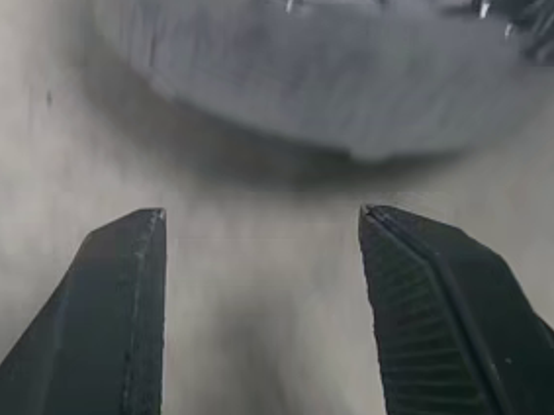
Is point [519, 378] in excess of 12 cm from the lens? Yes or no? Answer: No
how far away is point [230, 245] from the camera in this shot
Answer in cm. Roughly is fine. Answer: Approximately 13 cm
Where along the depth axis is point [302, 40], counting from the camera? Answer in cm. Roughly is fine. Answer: Approximately 10 cm
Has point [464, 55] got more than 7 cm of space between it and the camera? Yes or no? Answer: Yes
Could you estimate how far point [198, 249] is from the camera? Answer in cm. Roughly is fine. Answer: Approximately 12 cm
